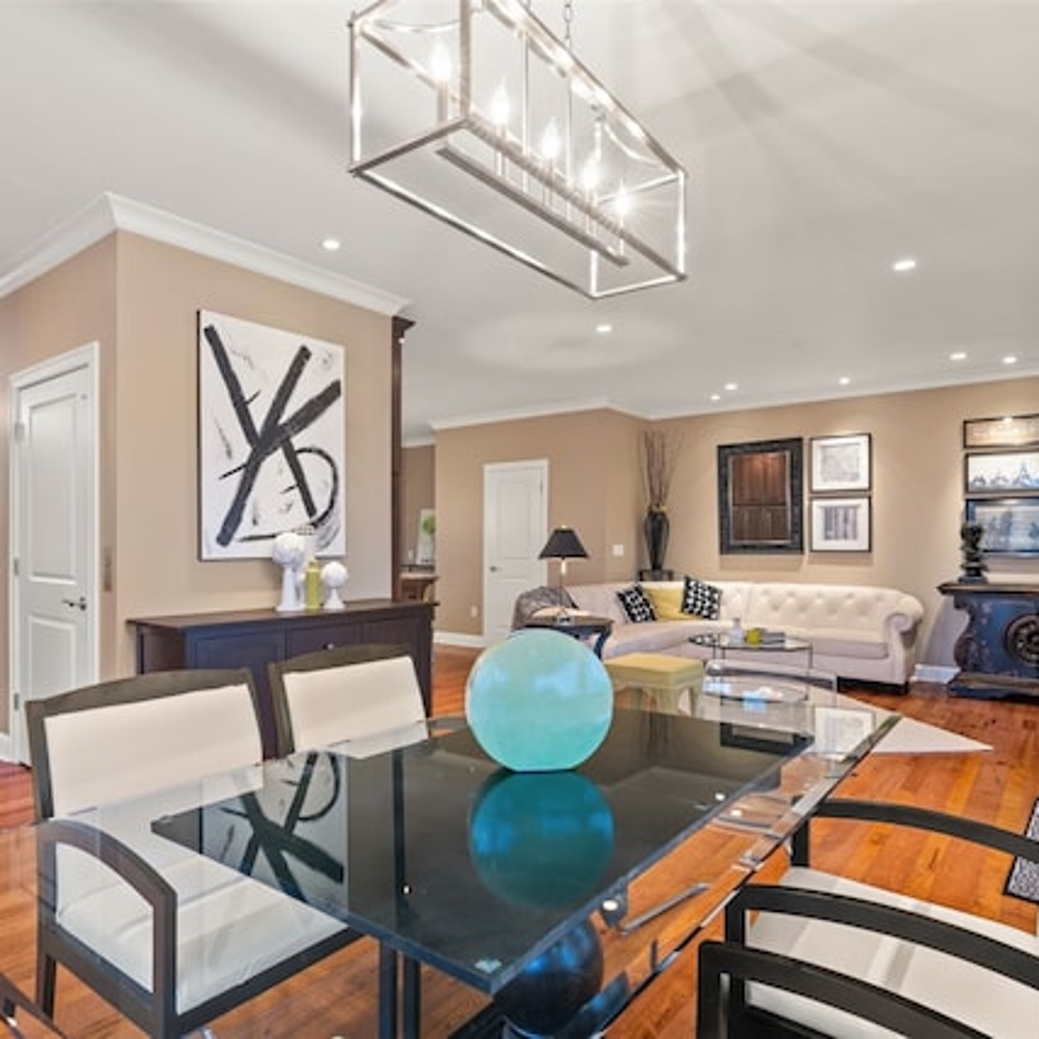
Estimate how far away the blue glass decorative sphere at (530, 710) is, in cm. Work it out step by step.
Edge pixels: (464, 702), (613, 702)
Real size ~ 31.1 cm
Size in the image = 613 - 464 = 149 px
Focal length ~ 750 px
Distance = focal length * real size / size in the image = 750 * 31.1 / 149 = 156.5 cm
